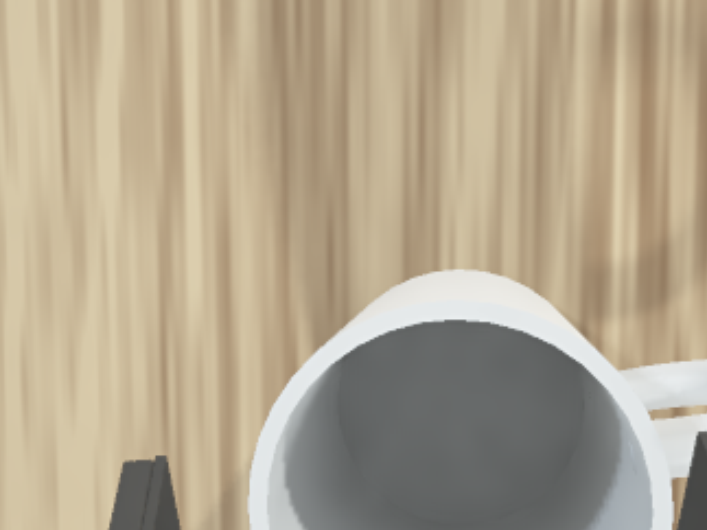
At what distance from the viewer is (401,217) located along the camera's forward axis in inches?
10.09

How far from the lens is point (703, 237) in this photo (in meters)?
0.249

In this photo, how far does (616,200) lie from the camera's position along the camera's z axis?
9.86 inches

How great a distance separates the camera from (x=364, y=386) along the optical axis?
0.836 ft

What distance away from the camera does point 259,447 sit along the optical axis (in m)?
0.163

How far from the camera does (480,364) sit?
0.826 ft

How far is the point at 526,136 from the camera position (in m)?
0.252

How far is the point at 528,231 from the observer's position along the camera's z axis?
253mm

